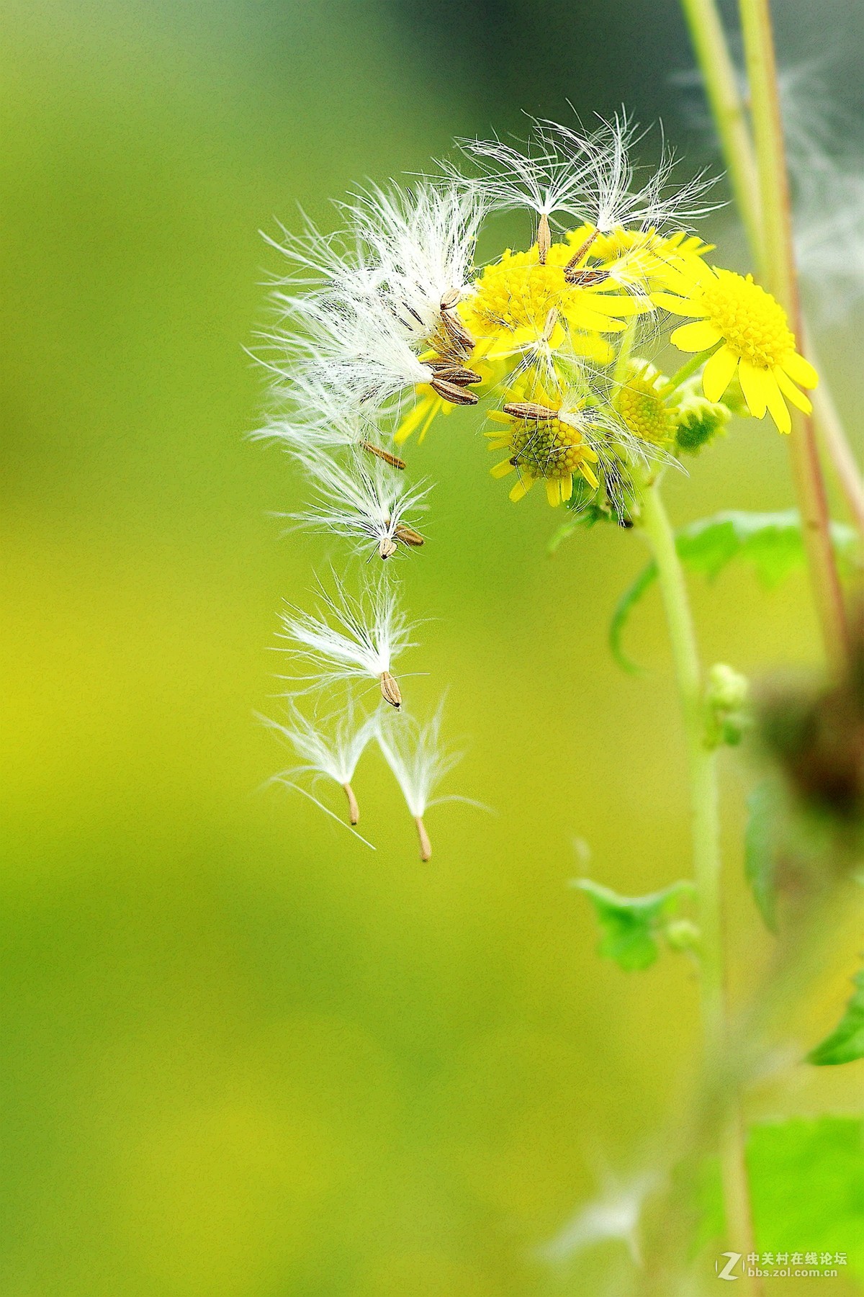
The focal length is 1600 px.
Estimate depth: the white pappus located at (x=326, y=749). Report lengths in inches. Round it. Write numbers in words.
Six inches.
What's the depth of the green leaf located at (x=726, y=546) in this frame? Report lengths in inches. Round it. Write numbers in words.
Seven inches.
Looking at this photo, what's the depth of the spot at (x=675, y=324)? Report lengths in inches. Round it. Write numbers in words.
Six inches.
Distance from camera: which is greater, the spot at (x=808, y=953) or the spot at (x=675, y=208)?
The spot at (x=675, y=208).
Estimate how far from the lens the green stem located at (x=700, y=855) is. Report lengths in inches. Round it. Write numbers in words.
Six inches.
